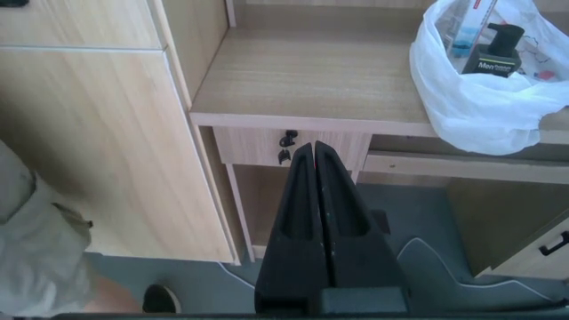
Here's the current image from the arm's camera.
deeper of the spot at pixel x=475, y=231 and the spot at pixel x=29, y=99 ... The spot at pixel x=475, y=231
camera range to the spot at pixel x=432, y=284 ... 100 centimeters
depth of the spot at pixel x=108, y=250 ... 91 centimeters
depth at the spot at pixel x=406, y=74 ... 57 centimeters
the spot at pixel x=172, y=202 camera distance ... 70 centimeters
